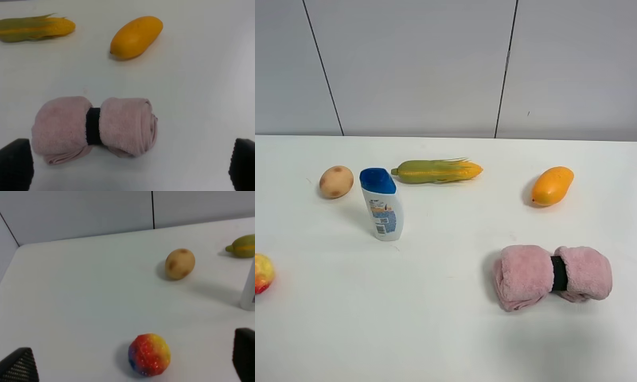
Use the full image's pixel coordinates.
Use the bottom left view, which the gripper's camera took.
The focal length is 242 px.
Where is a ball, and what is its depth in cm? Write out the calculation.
Position in the image: (149, 354)
Opposite edges: (128, 357), (170, 352)
Size in the image = √((170 - 128)² + (357 - 352)²) = 42 px
Real size ≈ 6.8 cm
Distance = focal length · real size / size in the image = 242 · 6.8 / 42 = 39.2 cm
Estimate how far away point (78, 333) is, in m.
0.479
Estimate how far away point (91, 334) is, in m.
0.473
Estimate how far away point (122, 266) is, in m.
0.614
